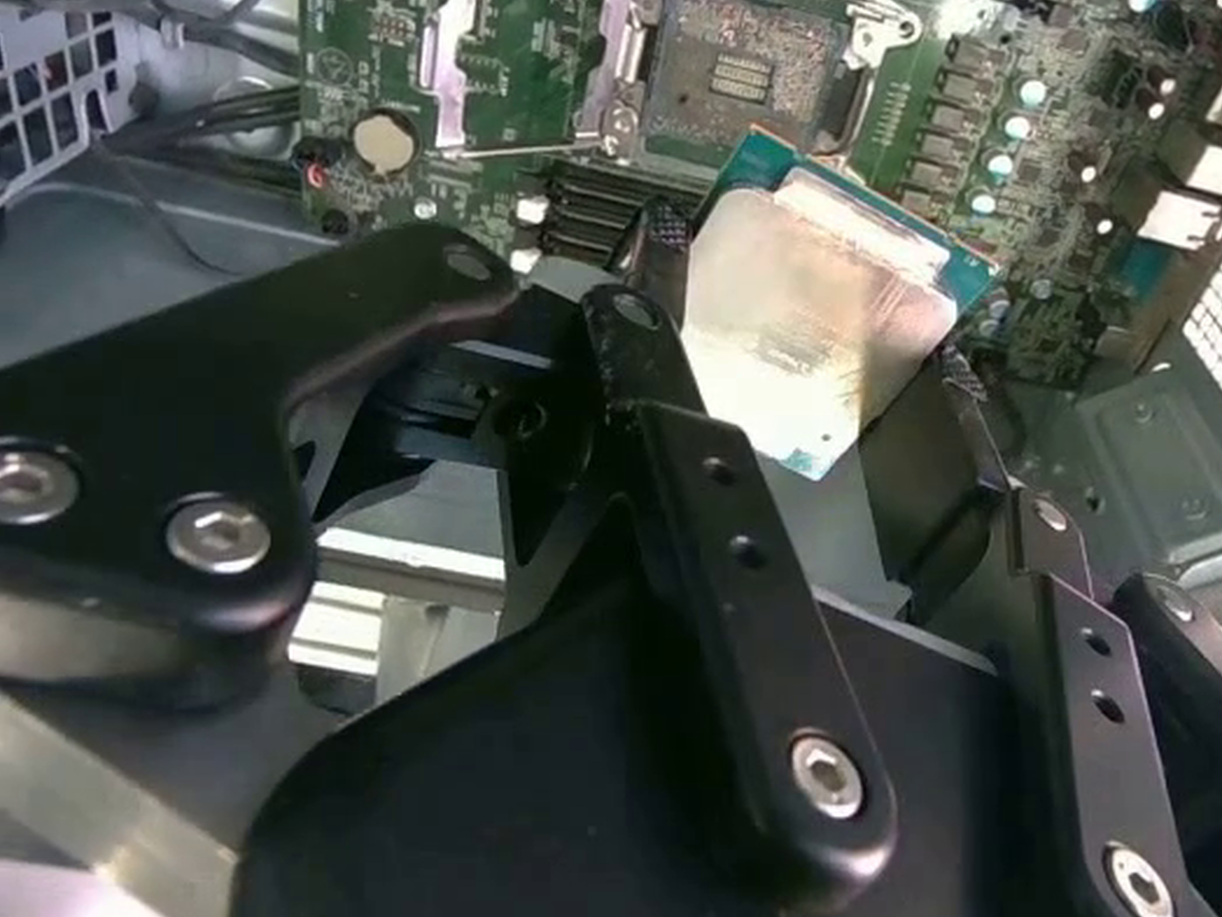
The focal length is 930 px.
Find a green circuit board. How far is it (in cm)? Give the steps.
Pixel: (987, 115)
Edge pixels: (304, 102), (1176, 102)
Size in the image = 1176 − 304 = 872 px
Actual size ≈ 29.0 cm
Depth = focal length × actual size / size in the image = 930 × 29.0 / 872 = 30.9 cm
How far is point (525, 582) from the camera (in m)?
0.101
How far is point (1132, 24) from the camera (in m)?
0.290
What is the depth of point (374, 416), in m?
0.100
